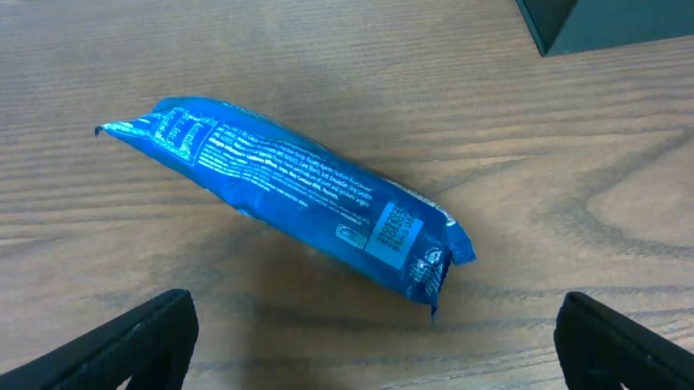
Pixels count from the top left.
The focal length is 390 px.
Judging from the image, the blue packet is about 6.2 inches long.
The blue packet sits 6.9 inches from the camera.
Side to side, the width of the blue packet is about 1.7 inches.
